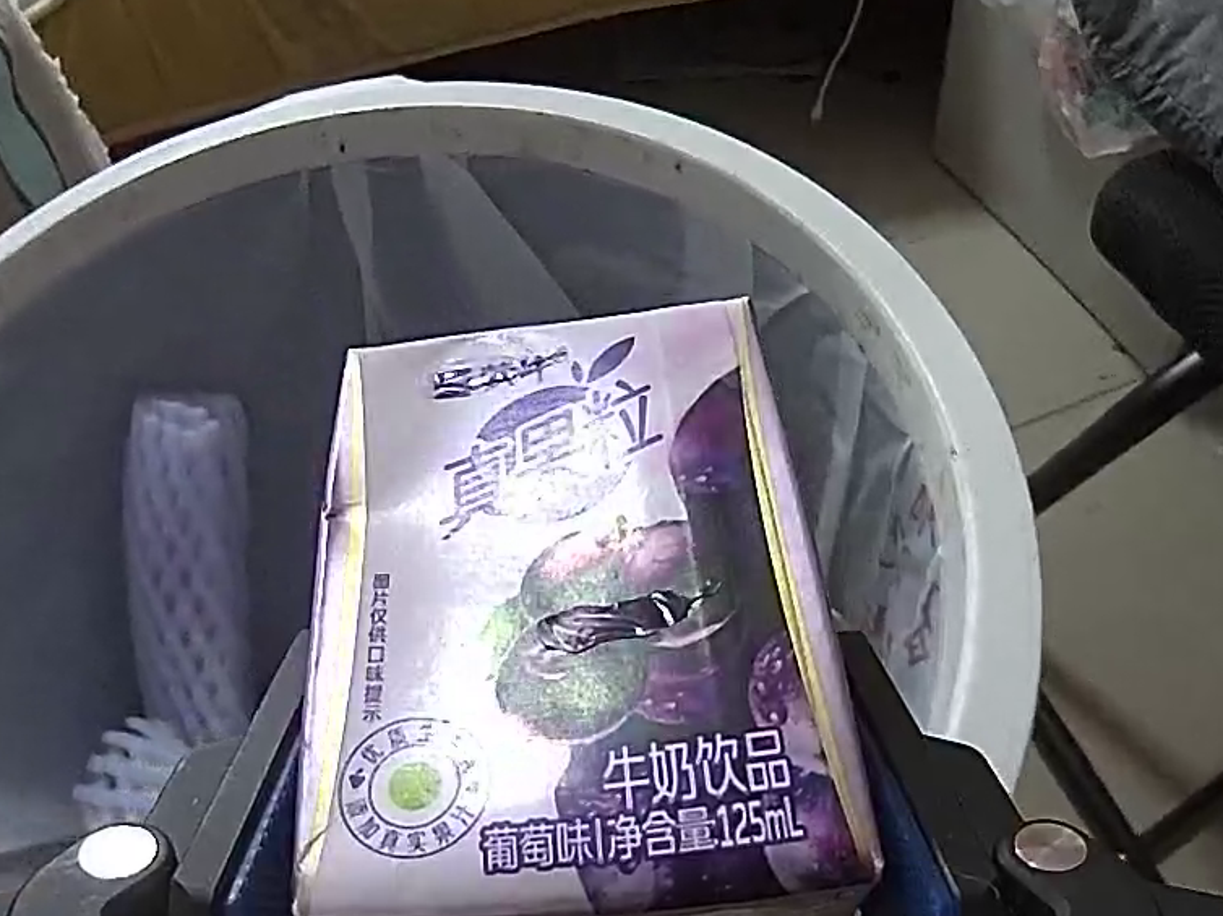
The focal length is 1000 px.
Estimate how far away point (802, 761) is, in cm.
7.9
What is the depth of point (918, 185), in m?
0.978
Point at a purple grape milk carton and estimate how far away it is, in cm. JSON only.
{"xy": [581, 735], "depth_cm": 8.3}
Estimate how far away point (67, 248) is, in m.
0.218
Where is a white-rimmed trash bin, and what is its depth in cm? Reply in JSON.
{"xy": [231, 260], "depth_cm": 24.1}
